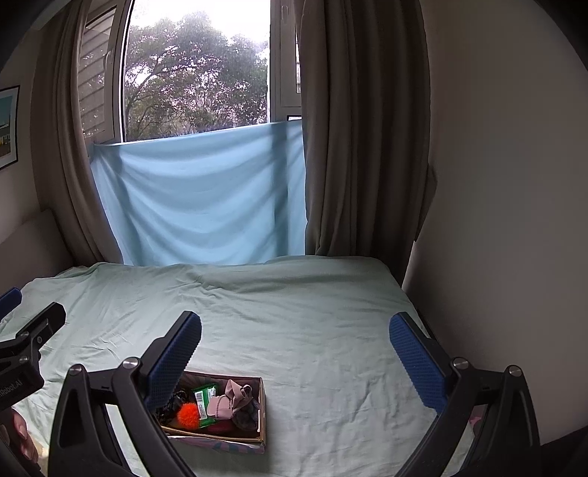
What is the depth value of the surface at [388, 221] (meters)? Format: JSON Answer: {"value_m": 1.039}
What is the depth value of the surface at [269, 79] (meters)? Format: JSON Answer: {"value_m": 0.889}
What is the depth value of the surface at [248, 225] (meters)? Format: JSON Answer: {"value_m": 1.186}
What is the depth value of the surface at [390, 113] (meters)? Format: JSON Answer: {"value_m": 0.810}
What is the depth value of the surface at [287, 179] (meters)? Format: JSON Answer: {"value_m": 1.095}
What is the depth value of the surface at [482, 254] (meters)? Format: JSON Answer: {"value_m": 0.566}
